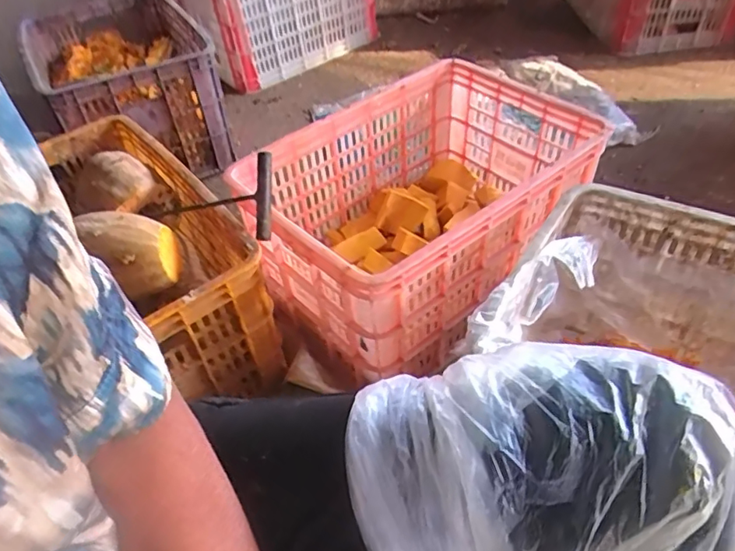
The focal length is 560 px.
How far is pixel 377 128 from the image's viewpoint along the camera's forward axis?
39.22 inches

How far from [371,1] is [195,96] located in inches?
27.96

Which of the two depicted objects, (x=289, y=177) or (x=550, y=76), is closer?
(x=289, y=177)

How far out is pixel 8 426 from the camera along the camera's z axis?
214 millimetres

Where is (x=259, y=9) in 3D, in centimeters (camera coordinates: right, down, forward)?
(-28.6, -70.5, 148.9)

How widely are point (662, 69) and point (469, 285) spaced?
142.7 cm

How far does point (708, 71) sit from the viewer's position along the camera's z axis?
5.624ft

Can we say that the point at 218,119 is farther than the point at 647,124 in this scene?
No

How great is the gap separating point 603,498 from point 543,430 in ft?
0.13

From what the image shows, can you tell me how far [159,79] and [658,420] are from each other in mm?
1113

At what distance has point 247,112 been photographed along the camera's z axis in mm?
1471

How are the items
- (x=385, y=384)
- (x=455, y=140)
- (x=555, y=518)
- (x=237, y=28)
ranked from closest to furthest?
(x=555, y=518) < (x=385, y=384) < (x=455, y=140) < (x=237, y=28)

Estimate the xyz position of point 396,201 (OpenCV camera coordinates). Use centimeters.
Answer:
(5.4, -13.6, 103.6)

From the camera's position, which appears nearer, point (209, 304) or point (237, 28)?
point (209, 304)

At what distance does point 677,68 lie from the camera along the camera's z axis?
174.6 cm

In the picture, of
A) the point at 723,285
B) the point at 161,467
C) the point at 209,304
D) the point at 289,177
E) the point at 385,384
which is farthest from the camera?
the point at 289,177

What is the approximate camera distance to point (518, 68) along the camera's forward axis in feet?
5.01

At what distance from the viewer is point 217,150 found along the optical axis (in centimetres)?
127.4

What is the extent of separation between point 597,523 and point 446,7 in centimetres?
177.2

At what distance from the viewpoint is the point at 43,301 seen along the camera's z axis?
0.794ft

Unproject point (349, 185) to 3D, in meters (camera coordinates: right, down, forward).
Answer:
(-0.032, -0.165, 1.028)

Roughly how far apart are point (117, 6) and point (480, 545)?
1.58 metres

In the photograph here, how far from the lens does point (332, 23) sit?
1561mm
